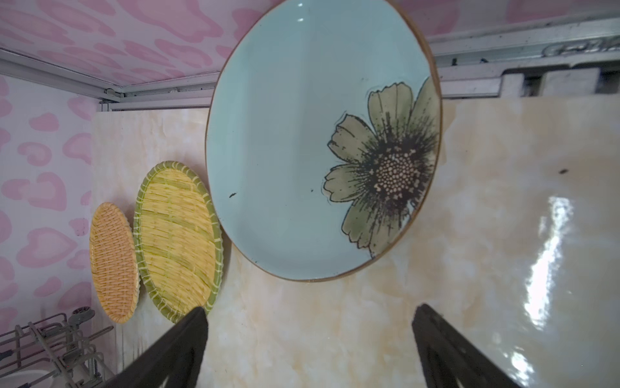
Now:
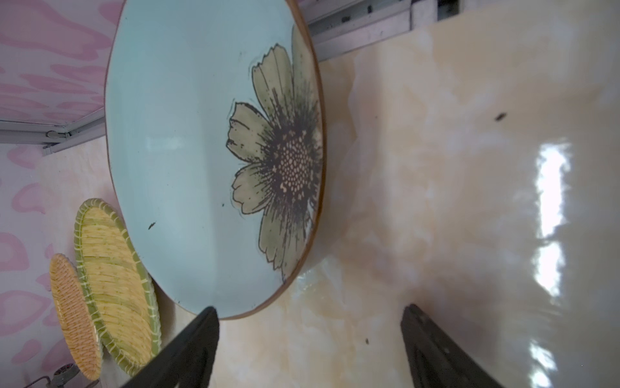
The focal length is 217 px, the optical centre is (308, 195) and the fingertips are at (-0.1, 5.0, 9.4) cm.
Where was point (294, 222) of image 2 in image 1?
[386, 215]
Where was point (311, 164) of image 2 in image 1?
[417, 175]
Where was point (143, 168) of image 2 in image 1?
[238, 146]
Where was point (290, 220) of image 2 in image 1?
[380, 213]
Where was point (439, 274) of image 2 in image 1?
[493, 273]
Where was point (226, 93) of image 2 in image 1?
[339, 105]
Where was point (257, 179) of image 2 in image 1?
[352, 177]
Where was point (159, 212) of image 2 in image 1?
[244, 186]
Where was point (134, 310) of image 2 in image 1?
[184, 265]
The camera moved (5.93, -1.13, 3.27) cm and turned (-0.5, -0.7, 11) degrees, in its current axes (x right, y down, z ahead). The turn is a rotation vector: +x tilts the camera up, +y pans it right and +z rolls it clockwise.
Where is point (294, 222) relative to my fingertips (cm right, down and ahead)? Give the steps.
Same point in image 1: (386, 215)
Lens distortion: small
Without the rotation = (386, 215) rotated by (0.5, 0.7, -11) degrees = (391, 198)
Shift in x = 391 - 294 = 97 px
Pixels from centre = 391 - 308 = 83 px
Depth = (focal length * move right - pixels from centre * move ahead) / shift = (217 * 5.93 - 83 * 3.27) / 97 = (1286.81 - 271.41) / 97 = 1015.4 / 97 = 10.5 cm
Right of the camera = (x - centre x) * depth / focal length = (294 - 308) * 10.5 / 217 = -0.7 cm
Down from the camera = (y - centre y) * depth / focal length = (222 - 195) * 10.5 / 217 = 1.3 cm
From the fingertips = (right, down, depth) - fingertips = (-0.7, 1.3, 10.5) - (-0.1, 5.0, 9.4) = (-0.6, -3.7, 1.1) cm
Between the fingers? no
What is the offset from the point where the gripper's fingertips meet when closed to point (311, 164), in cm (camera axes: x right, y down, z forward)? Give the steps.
Same point in image 1: (417, 175)
Lens distortion: small
Without the rotation = (417, 175) rotated by (0.5, 0.7, -11) degrees = (414, 152)
Shift in x = 414 - 311 = 103 px
Pixels from centre = 414 - 308 = 106 px
Depth = (focal length * move right - pixels from centre * move ahead) / shift = (217 * 5.93 - 106 * 3.27) / 103 = (1286.81 - 346.62) / 103 = 940.19 / 103 = 9.1 cm
Right of the camera = (x - centre x) * depth / focal length = (311 - 308) * 9.1 / 217 = 0.1 cm
Down from the camera = (y - centre y) * depth / focal length = (164 - 195) * 9.1 / 217 = -1.3 cm
From the fingertips = (right, down, depth) - fingertips = (0.1, -1.3, 9.1) - (-0.1, 5.0, 9.4) = (0.2, -6.3, -0.3) cm
Between the fingers? no
